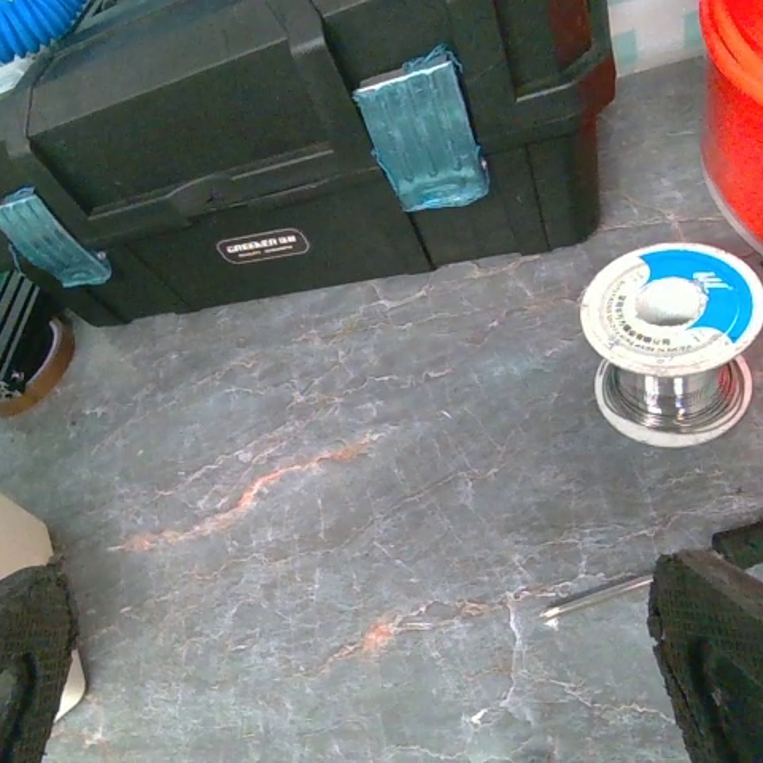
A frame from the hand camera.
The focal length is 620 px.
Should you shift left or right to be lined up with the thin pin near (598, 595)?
right
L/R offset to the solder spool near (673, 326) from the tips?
right 12.4 cm
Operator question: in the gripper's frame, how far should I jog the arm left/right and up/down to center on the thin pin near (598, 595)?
right 10.1 cm, down 11.6 cm
